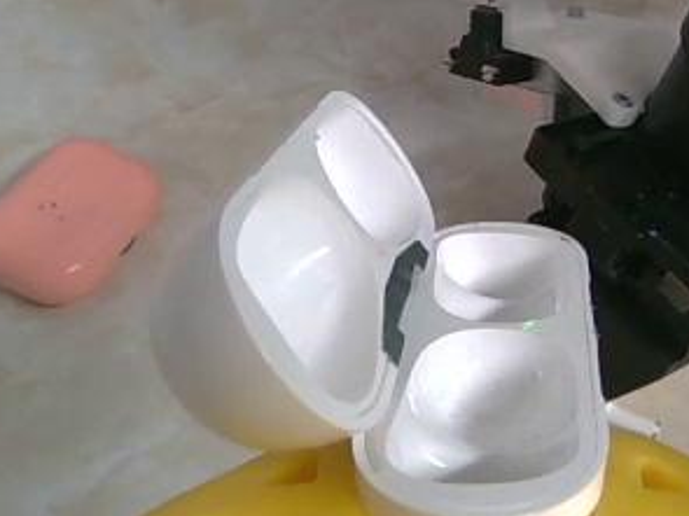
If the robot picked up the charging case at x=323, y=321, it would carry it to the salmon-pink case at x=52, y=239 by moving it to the left in the frame.
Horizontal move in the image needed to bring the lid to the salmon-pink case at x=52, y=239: left.
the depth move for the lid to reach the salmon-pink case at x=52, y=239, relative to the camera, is farther
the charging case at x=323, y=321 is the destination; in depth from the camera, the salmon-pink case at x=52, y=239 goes closer
